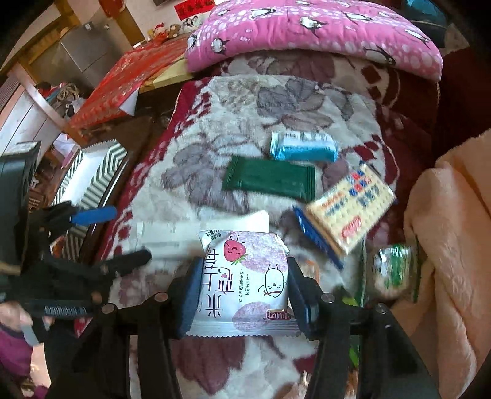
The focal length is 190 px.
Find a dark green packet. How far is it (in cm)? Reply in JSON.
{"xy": [280, 178], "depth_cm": 19.1}
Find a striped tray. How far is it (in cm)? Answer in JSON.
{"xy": [82, 197], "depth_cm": 22.4}
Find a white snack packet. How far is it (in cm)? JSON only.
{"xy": [244, 287], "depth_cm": 9.5}
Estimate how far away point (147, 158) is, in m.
0.30
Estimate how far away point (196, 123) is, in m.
0.29
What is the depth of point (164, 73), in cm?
45.3
